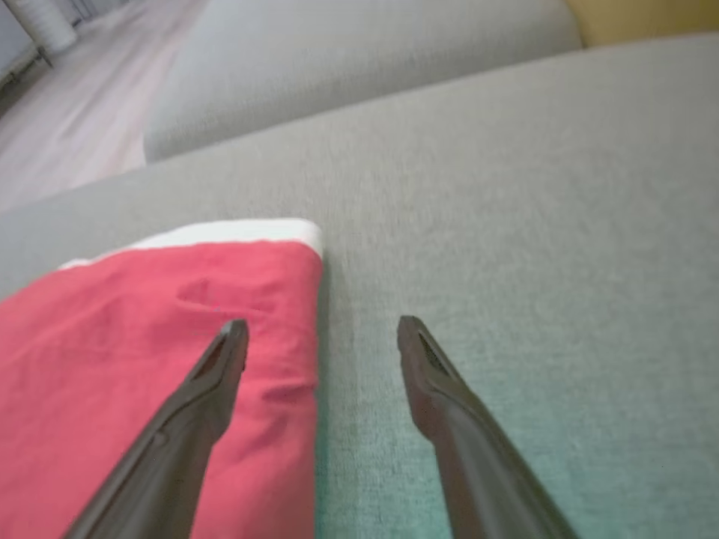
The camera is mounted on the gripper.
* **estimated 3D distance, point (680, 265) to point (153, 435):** 19.4 cm
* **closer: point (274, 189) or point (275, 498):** point (275, 498)
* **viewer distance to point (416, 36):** 41.7 cm
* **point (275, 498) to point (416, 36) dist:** 45.3 cm
